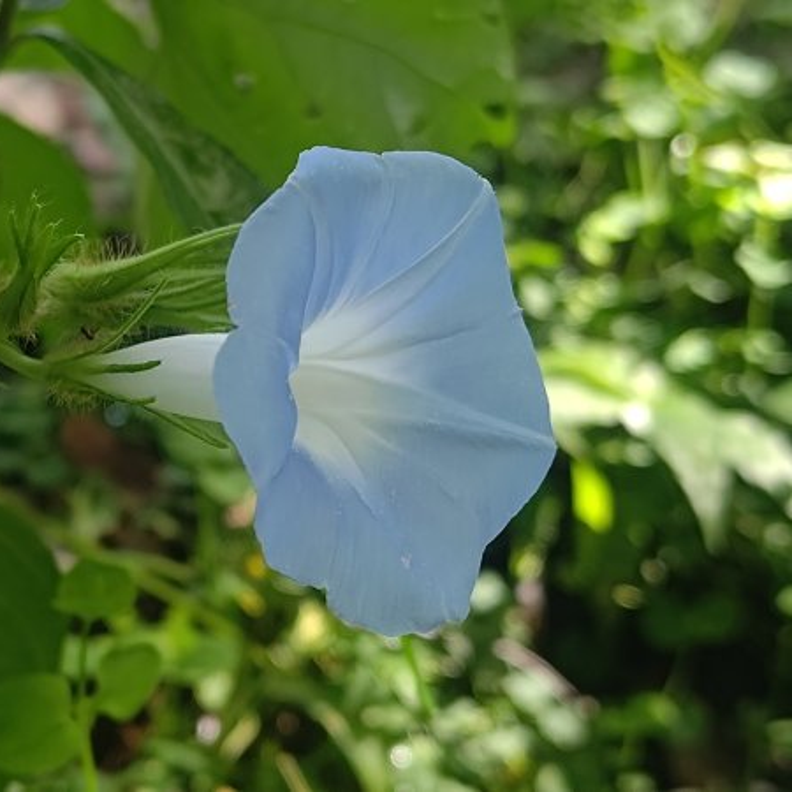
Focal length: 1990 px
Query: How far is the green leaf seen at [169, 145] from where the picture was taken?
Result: 7.9 inches
